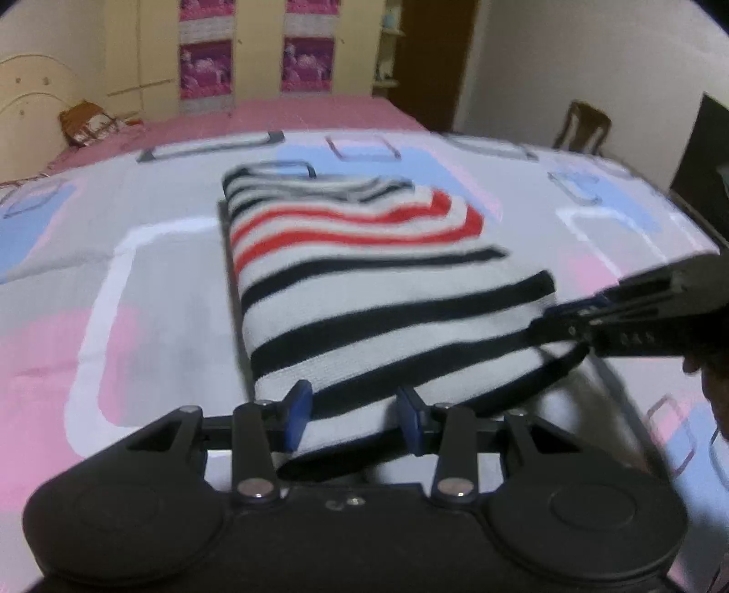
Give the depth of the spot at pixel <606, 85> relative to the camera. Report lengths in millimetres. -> 1502mm.
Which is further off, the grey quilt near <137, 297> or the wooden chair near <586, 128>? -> It would be the wooden chair.
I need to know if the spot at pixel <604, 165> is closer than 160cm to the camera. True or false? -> true
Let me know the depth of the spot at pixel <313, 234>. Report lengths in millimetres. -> Roughly 225mm from the viewpoint.
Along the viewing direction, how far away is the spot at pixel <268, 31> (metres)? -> Approximately 1.712m.
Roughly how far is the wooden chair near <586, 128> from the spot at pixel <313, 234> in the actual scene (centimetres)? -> I get 267.5cm.
